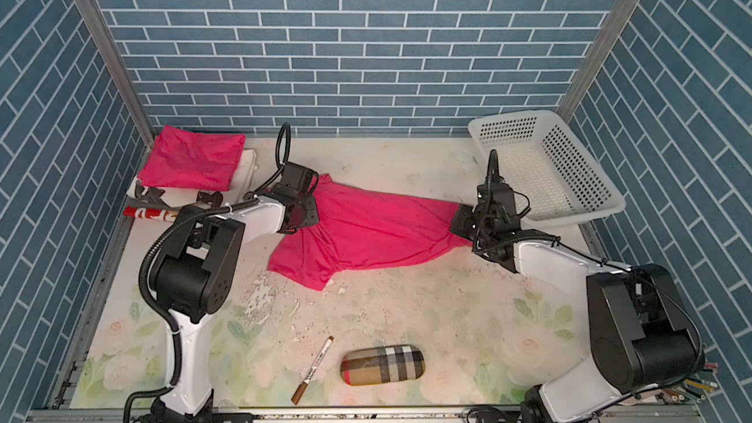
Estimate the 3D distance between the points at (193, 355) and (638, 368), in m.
0.547
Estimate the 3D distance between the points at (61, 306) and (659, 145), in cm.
127.4
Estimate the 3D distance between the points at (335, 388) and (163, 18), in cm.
89.1
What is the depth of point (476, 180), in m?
1.148
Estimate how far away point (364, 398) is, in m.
0.798
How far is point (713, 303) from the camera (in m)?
0.746
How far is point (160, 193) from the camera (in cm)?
101.7
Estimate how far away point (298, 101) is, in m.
1.171
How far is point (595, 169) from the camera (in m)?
1.040
